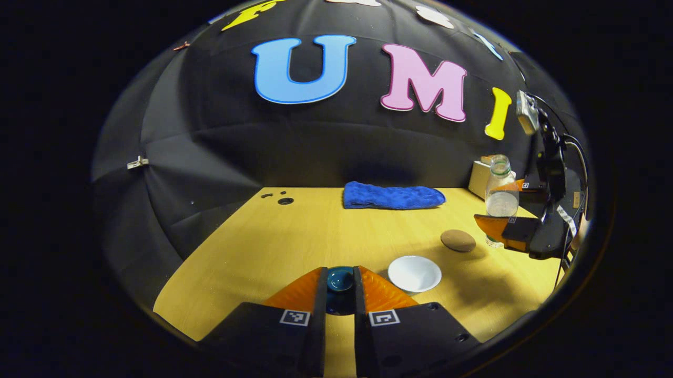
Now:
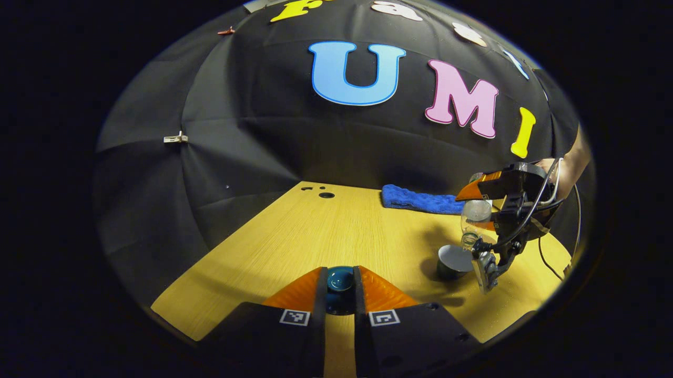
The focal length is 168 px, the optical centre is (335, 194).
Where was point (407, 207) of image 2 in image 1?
[370, 206]
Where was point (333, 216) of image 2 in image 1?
[292, 223]
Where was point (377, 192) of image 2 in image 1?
[340, 191]
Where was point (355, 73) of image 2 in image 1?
[299, 69]
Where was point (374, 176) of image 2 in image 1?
[336, 174]
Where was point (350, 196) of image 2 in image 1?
[310, 199]
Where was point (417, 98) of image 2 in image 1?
[371, 87]
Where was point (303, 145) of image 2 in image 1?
[256, 151]
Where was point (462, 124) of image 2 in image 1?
[426, 109]
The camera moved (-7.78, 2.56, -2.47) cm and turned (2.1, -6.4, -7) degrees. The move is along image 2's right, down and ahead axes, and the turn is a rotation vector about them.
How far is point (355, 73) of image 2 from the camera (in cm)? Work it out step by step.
In image 1: (299, 69)
Lens distortion: too large to triangulate
Depth by eye ≈ 41.6 cm
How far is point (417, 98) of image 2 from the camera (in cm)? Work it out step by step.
In image 1: (371, 87)
Lens distortion: too large to triangulate
Depth by eye ≈ 43.9 cm
